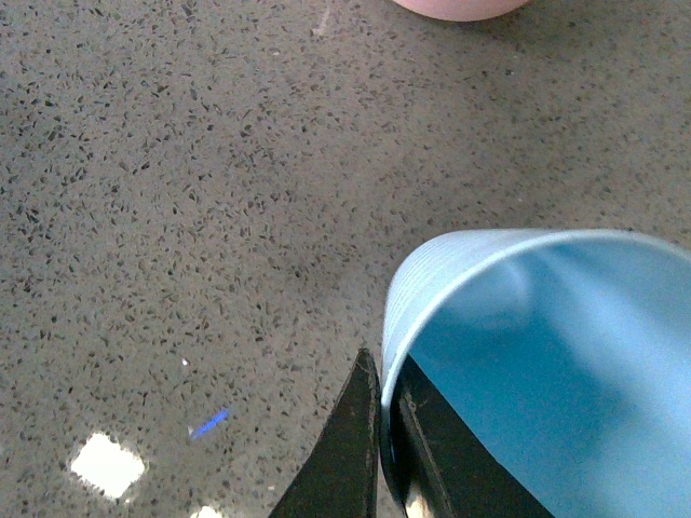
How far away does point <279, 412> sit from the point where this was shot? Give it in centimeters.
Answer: ~16.0 centimeters
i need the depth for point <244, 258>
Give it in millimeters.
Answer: ~160 millimeters
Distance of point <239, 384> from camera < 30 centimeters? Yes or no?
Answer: yes
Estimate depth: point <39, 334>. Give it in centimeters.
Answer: ~14.9 centimeters
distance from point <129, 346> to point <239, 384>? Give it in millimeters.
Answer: ~41 millimeters
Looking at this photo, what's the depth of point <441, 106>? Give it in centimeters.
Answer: ~17.4 centimeters
